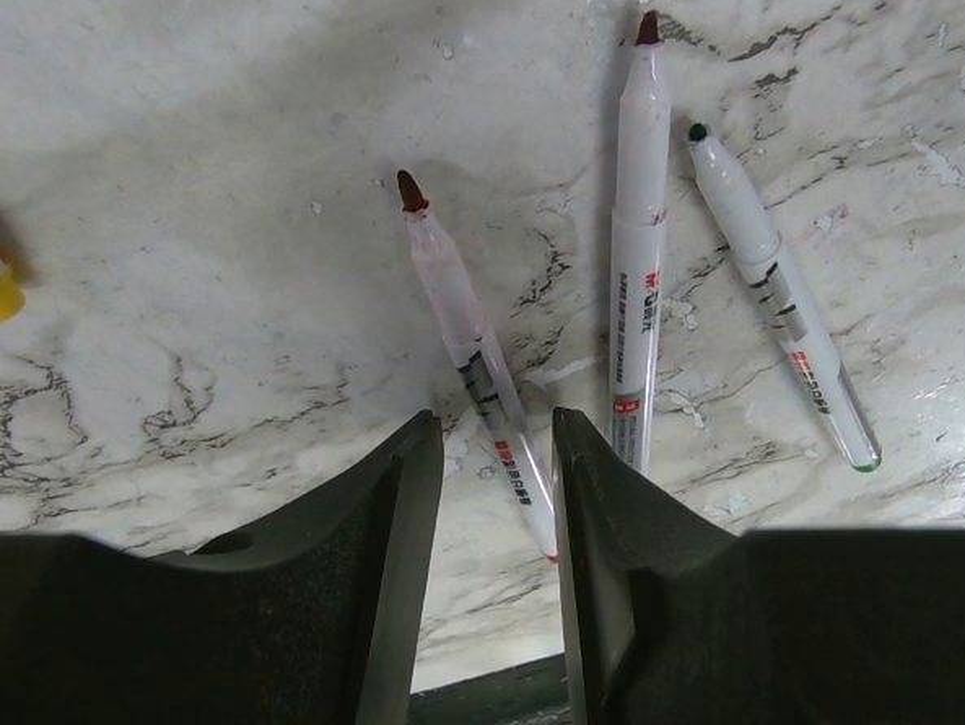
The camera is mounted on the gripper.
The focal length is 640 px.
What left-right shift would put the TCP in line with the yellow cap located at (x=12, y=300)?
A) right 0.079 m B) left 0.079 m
B)
